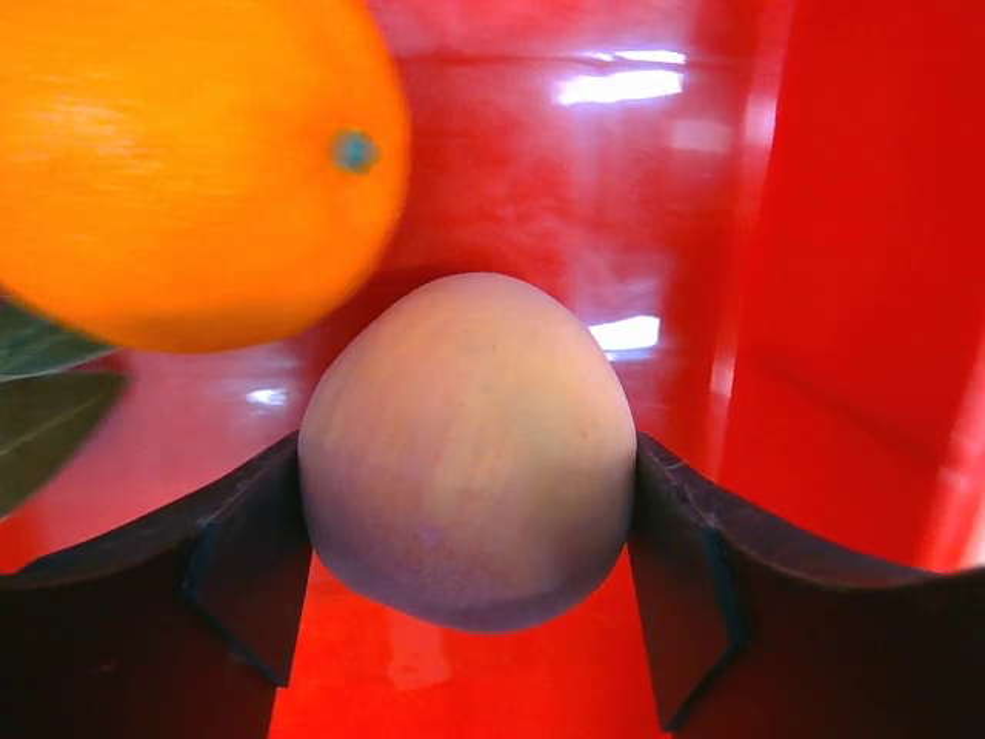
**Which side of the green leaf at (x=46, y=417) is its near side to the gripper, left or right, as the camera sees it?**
right

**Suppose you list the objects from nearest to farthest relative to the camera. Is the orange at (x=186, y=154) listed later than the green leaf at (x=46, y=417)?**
no

